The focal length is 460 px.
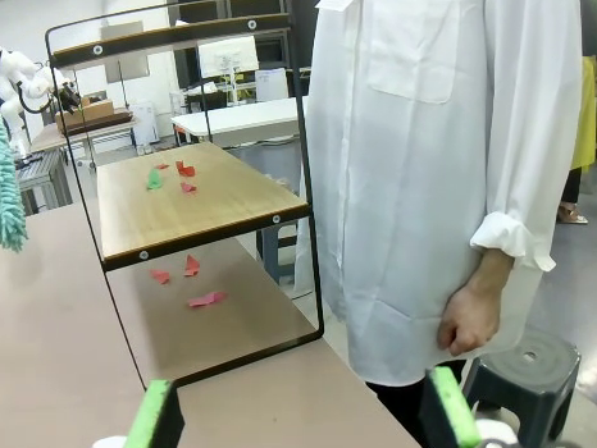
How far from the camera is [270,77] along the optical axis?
227.68 inches

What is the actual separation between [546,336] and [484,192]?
0.75m

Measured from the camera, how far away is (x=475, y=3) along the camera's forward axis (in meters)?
0.45

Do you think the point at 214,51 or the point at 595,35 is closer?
the point at 595,35

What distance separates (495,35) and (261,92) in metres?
5.66

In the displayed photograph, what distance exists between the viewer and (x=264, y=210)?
0.44 meters

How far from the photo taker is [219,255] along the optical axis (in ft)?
2.42

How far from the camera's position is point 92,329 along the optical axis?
1.850 ft

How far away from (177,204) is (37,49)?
19.296 feet

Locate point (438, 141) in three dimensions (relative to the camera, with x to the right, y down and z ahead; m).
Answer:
(0.167, -0.099, 0.528)

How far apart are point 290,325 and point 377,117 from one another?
284 millimetres

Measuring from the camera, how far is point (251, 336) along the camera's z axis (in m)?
0.53

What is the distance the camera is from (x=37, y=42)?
4904 mm

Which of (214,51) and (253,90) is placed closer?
(214,51)

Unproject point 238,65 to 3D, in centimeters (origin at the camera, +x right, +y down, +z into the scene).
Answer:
(-71.9, -195.4, 542.2)

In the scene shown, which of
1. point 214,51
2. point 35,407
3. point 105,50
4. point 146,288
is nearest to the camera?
point 105,50

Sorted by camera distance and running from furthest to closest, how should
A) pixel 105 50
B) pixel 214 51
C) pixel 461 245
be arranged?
pixel 214 51
pixel 461 245
pixel 105 50

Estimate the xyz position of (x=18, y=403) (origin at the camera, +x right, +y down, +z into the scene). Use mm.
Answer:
(-318, 201, 428)

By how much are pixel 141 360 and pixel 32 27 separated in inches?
234.75

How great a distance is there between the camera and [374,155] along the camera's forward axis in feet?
1.94

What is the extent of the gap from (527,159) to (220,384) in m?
0.41

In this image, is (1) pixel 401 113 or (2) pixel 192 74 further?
(2) pixel 192 74

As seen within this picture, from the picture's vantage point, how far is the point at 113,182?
0.61 m
